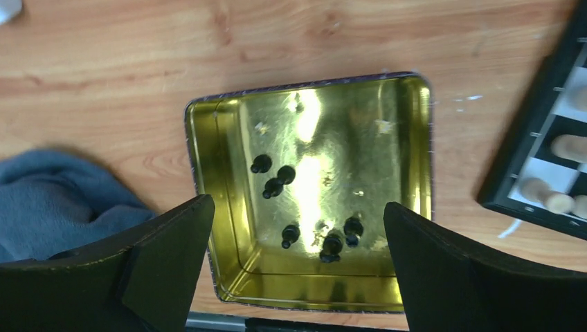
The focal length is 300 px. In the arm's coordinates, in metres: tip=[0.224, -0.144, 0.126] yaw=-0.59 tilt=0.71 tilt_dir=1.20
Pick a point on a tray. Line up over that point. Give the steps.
Tray: pixel (341, 128)
Spot straight below the gripper: (323, 168)
Gap right in the picture ≈ 0.014 m
Gap up in the picture ≈ 0.035 m
Picture right, in the arm's axes = (cos(yaw), sin(yaw)) = (cos(-0.59), sin(-0.59)) = (0.831, -0.556)
Picture up, in the arm's axes = (-sin(yaw), cos(yaw)) = (0.556, 0.831)
Move = gap right · picture right + gap up · picture up = 0.014 · (0.831, -0.556) + 0.035 · (0.556, 0.831) = (0.031, 0.021) m
Target = tip + move = (0.224, -0.144) + (0.031, 0.021) = (0.255, -0.123) m
Distance to move = √(0.031² + 0.021²) = 0.037 m
Lined up to begin with (within 0.02 m)? 0.037 ≥ 0.02, so no
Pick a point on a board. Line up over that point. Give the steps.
Board: pixel (551, 117)
Spot straight below the gripper: (323, 168)
Gap right in the picture ≈ 0.157 m
Gap up in the picture ≈ 0.046 m
Picture right, in the arm's axes = (cos(yaw), sin(yaw)) = (cos(-0.59), sin(-0.59)) = (0.831, -0.556)
Picture up, in the arm's axes = (-sin(yaw), cos(yaw)) = (0.556, 0.831)
Move = gap right · picture right + gap up · picture up = 0.157 · (0.831, -0.556) + 0.046 · (0.556, 0.831) = (0.156, -0.049) m
Target = tip + move = (0.224, -0.144) + (0.156, -0.049) = (0.380, -0.193) m
Distance to move = √(0.156² + (-0.049)²) = 0.164 m
Lined up to begin with (within 0.02 m)? 0.164 ≥ 0.02, so no
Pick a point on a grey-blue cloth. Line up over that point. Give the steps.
Grey-blue cloth: pixel (68, 205)
Spot straight below the gripper: (323, 168)
Gap right in the picture ≈ -0.222 m
Gap up in the picture ≈ -0.038 m
Picture right, in the arm's axes = (cos(yaw), sin(yaw)) = (cos(-0.59), sin(-0.59)) = (0.831, -0.556)
Picture up, in the arm's axes = (-sin(yaw), cos(yaw)) = (0.556, 0.831)
Move = gap right · picture right + gap up · picture up = -0.222 · (0.831, -0.556) + (-0.038) · (0.556, 0.831) = (-0.206, 0.092) m
Target = tip + move = (0.224, -0.144) + (-0.206, 0.092) = (0.018, -0.052) m
Distance to move = √((-0.206)² + 0.092²) = 0.226 m
Lined up to begin with (within 0.02 m)? 0.226 ≥ 0.02, so no
